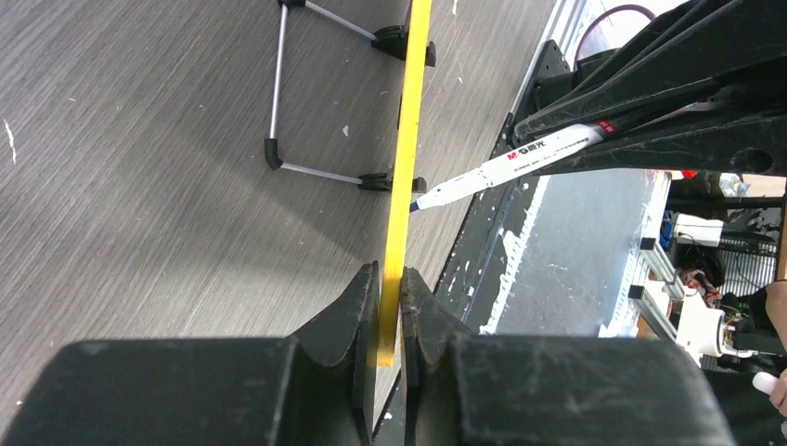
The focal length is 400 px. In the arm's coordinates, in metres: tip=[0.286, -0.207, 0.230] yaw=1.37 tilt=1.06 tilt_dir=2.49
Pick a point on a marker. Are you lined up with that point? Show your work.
Marker: pixel (577, 137)
Spot straight below the gripper: (223, 253)
Error right in the image ≈ 0.057 m
Error up in the image ≈ 0.051 m
Image right, in the arm's axes = (cos(yaw), sin(yaw)) = (cos(1.37), sin(1.37)) = (0.199, 0.980)
Image up, in the arm's axes = (-sin(yaw), cos(yaw)) = (-0.980, 0.199)
Move = error right * image right + error up * image up = 0.057 * (0.199, 0.980) + 0.051 * (-0.980, 0.199) = (-0.039, 0.066) m
Goal = tip + move = (0.286, -0.207) + (-0.039, 0.066) = (0.247, -0.141) m
Distance to move = sqrt((-0.039)^2 + 0.066^2) = 0.077 m
Lined up (within 0.02 m)? 0.077 >= 0.02, so no
